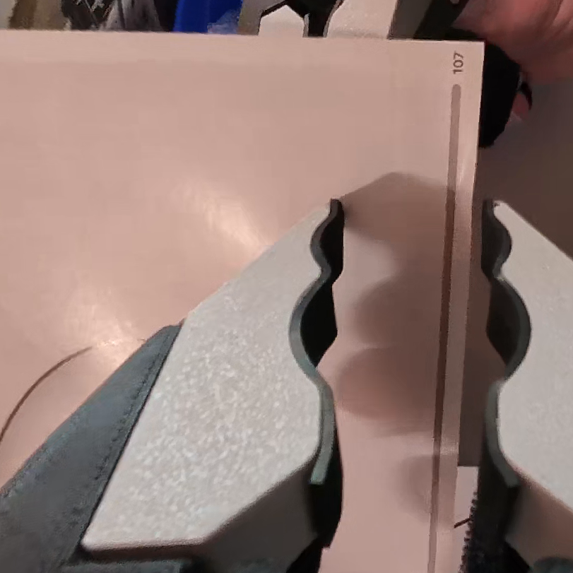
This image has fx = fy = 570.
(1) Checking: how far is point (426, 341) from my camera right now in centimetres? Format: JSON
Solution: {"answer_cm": 15.4}
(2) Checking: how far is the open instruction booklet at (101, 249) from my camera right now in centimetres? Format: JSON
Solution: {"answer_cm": 17.4}
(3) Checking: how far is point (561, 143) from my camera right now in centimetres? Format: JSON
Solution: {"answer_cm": 38.4}
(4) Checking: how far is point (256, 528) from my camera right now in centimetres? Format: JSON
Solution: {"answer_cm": 6.9}
